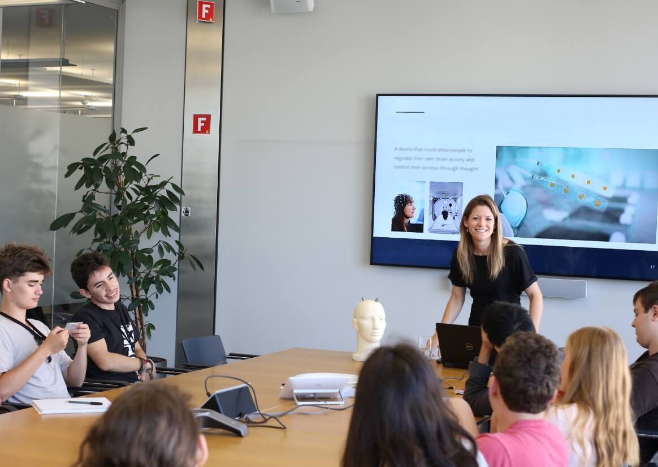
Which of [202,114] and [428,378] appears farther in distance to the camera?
[202,114]

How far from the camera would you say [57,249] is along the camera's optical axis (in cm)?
732

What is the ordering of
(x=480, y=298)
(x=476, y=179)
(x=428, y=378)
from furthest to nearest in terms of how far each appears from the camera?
(x=476, y=179)
(x=480, y=298)
(x=428, y=378)

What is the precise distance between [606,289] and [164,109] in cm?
386

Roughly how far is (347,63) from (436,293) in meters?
1.93

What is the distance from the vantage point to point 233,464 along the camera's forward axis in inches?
111

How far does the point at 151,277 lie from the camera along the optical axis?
7.16 meters

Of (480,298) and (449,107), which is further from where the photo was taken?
(449,107)

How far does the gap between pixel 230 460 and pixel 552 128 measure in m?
4.50

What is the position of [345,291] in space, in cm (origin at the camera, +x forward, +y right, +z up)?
(725, 13, -46)

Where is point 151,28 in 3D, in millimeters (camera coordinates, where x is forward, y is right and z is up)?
(7792, -1525, 1760)

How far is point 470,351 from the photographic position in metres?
4.77

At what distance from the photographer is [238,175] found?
7515mm

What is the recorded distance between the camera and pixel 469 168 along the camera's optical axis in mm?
6841

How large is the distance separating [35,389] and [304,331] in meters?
3.50

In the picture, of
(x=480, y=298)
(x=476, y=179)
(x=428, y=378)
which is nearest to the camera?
(x=428, y=378)

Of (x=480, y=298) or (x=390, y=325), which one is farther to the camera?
(x=390, y=325)

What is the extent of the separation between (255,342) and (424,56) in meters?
2.66

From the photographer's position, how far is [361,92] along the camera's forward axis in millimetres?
7161

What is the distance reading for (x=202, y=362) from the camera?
17.2ft

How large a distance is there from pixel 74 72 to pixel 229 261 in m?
1.99

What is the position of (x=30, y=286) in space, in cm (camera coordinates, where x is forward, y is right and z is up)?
(406, -134, -24)

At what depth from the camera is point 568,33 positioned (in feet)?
21.9
